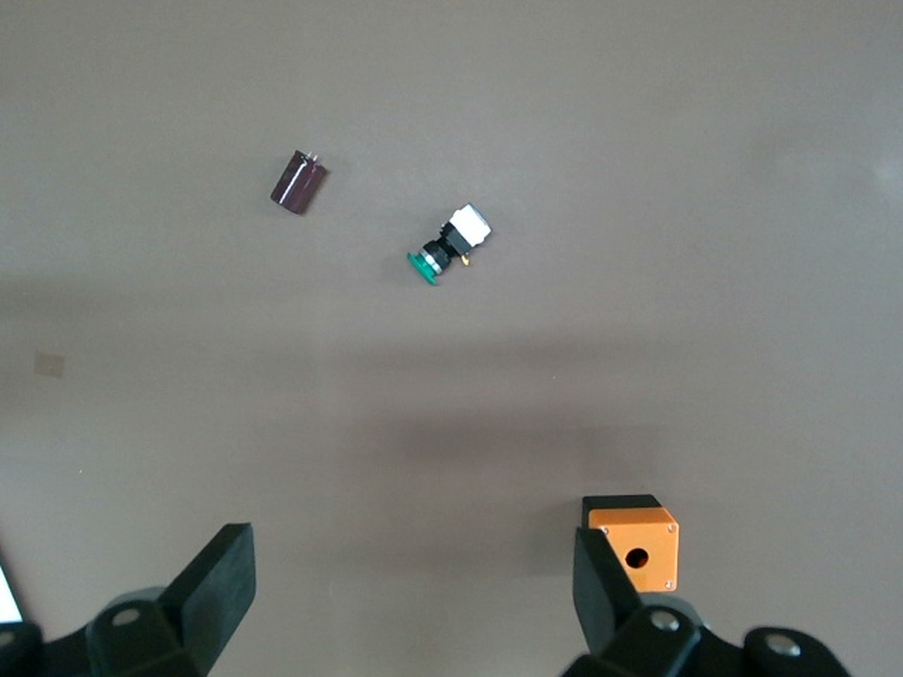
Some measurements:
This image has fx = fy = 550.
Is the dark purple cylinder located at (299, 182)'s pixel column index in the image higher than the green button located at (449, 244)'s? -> No.
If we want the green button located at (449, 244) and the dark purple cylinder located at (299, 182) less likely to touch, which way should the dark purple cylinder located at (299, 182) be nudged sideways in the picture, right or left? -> Left.
